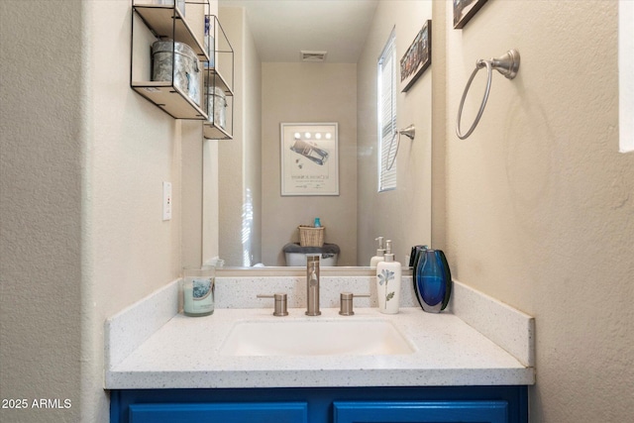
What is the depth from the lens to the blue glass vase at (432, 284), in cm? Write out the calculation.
Edges: (432, 248), (432, 312)
Physical span across the view ~ 19.9 cm
Span in the image = 312 - 248 = 64 px
Focal length ~ 410 px
Depth = focal length * physical span / span in the image = 410 * 19.9 / 64 = 127.5 cm
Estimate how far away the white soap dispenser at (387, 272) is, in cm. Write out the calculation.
Edges: (389, 239), (389, 313)
Physical span across the view ~ 23.0 cm
Span in the image = 313 - 239 = 74 px
Depth = focal length * physical span / span in the image = 410 * 23.0 / 74 = 127.4 cm
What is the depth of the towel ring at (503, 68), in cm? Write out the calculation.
Edges: (518, 50), (455, 132)
Physical span across the view ~ 23.3 cm
Span in the image = sqrt((518 - 455)**2 + (132 - 50)**2) = 103 px
Depth = focal length * physical span / span in the image = 410 * 23.3 / 103 = 92.7 cm
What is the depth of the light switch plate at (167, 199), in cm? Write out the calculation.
Edges: (167, 181), (167, 220)
Physical span across the view ~ 11.3 cm
Span in the image = 220 - 181 = 39 px
Depth = focal length * physical span / span in the image = 410 * 11.3 / 39 = 118.8 cm
